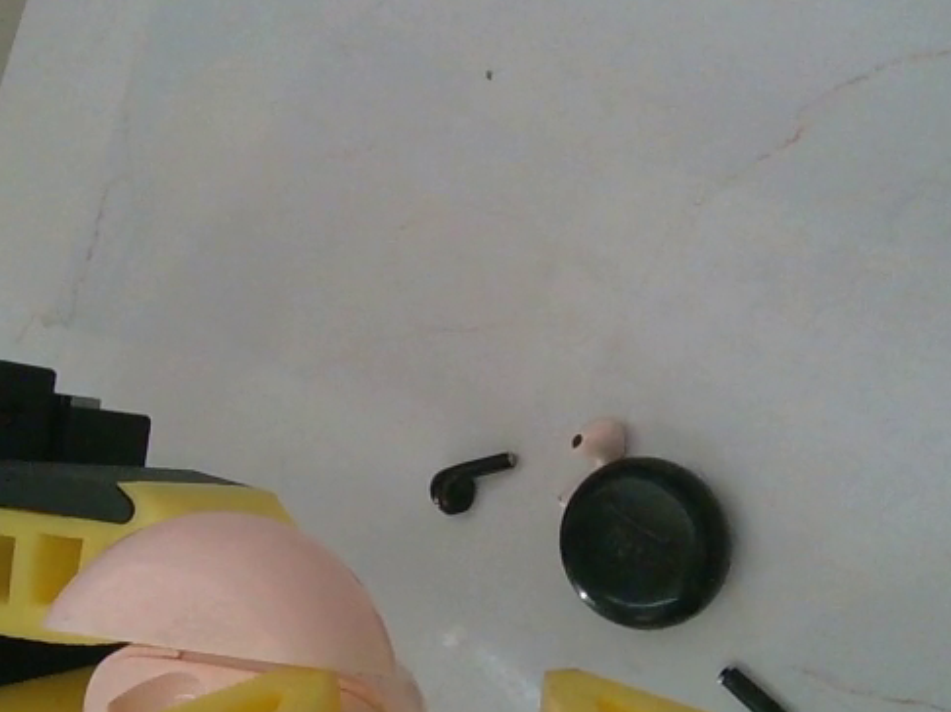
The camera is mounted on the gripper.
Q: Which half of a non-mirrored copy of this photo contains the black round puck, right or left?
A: Right
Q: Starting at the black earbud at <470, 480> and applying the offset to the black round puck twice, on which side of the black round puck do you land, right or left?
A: Right
